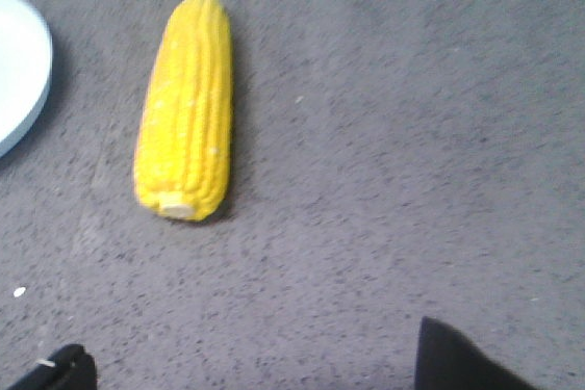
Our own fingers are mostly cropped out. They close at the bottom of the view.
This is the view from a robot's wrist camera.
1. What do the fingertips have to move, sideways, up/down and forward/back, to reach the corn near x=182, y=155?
3.9 cm left, 1.7 cm up and 16.7 cm forward.
